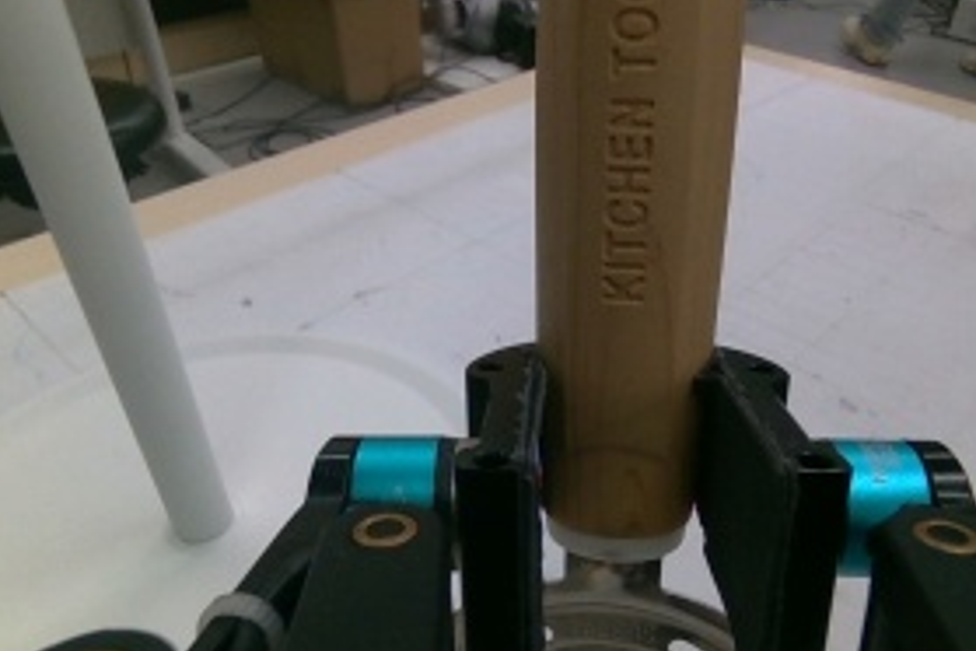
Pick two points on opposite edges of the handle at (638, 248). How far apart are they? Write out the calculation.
Physical span ≈ 2.3 cm
Endpoints: (536, 248), (722, 248)
Span in the image = 722 − 536 = 186 px
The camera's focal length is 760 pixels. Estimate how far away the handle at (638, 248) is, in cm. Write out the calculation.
Depth = focal length × physical span ÷ span in the image = 760 × 2.3 ÷ 186 = 9.4 cm
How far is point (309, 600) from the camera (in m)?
0.060
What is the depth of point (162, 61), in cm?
168.8
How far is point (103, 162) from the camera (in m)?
0.172
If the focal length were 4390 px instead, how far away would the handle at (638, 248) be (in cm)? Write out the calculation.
Depth = focal length × physical span ÷ span in the image = 4390 × 2.3 ÷ 186 = 54.3 cm
